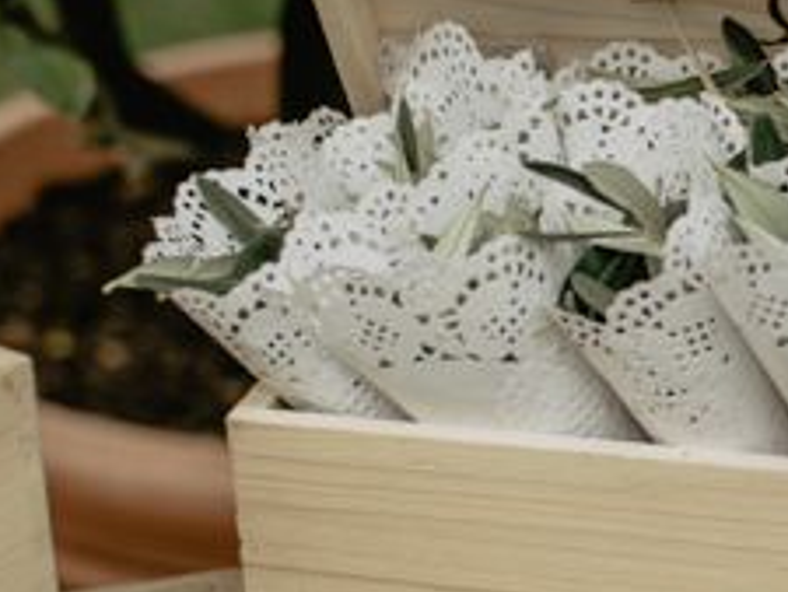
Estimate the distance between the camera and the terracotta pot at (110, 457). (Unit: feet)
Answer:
5.2
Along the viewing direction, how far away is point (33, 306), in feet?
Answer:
5.9
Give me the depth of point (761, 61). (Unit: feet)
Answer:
4.3
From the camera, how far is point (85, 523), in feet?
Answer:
5.3
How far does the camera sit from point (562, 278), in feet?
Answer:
4.1
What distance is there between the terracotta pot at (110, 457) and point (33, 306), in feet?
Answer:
0.8
